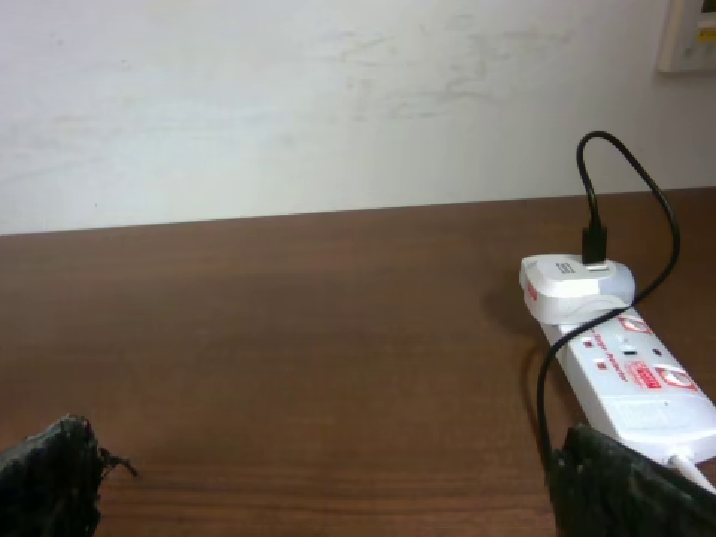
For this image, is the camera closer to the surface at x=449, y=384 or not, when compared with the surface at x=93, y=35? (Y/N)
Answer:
Y
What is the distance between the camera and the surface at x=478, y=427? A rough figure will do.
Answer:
~31cm
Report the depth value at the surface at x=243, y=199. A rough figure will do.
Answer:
~62cm
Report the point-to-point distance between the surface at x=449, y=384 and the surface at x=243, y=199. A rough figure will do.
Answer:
~39cm
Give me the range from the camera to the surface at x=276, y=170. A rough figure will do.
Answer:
~60cm
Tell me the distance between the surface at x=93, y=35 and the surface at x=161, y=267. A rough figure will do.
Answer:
~27cm
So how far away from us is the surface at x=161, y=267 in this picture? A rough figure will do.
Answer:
~53cm
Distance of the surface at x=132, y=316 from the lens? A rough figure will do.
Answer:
~45cm
